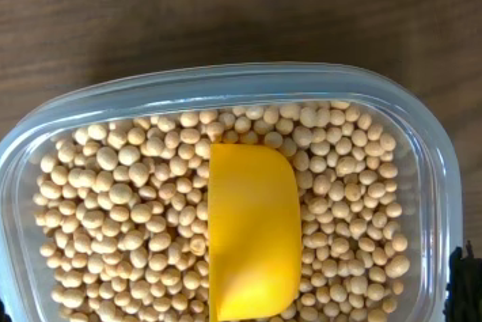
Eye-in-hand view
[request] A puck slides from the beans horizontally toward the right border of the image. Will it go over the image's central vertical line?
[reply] yes
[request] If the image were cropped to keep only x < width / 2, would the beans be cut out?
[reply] no
